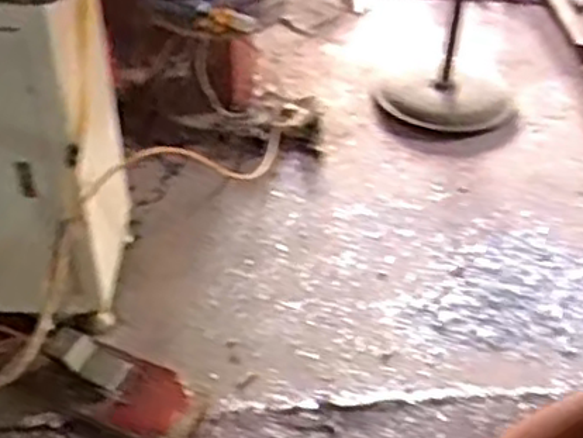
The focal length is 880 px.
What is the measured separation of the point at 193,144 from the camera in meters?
2.703

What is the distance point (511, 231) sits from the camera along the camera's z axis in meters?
2.395

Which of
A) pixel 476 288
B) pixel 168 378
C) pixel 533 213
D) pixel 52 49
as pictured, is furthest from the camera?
pixel 533 213

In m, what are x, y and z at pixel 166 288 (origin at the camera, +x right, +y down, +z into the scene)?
(-0.303, 0.168, 2.147)

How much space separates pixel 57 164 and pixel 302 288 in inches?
28.85

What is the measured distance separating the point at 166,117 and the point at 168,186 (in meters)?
0.293

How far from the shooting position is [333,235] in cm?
234.1

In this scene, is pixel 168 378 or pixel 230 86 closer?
pixel 168 378

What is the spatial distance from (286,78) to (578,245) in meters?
1.127

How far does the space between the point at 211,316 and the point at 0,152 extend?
645 millimetres

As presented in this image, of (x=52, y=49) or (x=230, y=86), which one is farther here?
(x=230, y=86)

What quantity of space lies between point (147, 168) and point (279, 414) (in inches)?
35.57

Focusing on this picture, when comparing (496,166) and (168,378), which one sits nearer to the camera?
(168,378)

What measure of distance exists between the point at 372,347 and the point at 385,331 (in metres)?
0.061

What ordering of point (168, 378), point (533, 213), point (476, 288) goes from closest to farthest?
1. point (168, 378)
2. point (476, 288)
3. point (533, 213)

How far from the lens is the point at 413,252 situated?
2.296 metres

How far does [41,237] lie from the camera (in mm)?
1820

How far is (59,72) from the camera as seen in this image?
1583mm

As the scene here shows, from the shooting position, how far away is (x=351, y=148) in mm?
2667

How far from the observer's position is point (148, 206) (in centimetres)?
241.9

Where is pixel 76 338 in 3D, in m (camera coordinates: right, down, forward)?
(-0.470, 0.263, 1.940)

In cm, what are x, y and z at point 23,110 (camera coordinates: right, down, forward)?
(-49.1, -19.9, 162.4)

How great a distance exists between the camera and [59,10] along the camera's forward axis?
148.9 centimetres
